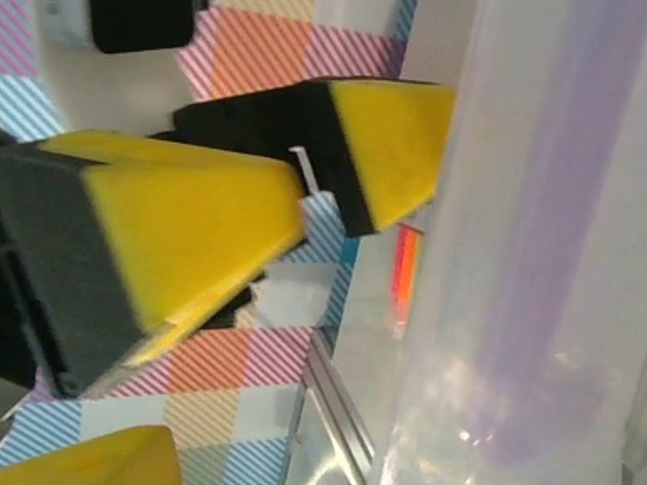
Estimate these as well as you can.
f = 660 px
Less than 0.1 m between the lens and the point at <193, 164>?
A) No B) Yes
A
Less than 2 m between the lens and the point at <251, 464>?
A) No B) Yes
B
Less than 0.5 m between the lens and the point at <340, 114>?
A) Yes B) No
A
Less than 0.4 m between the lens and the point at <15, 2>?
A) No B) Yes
A
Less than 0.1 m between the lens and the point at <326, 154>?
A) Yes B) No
B
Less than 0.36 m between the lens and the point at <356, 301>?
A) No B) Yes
A
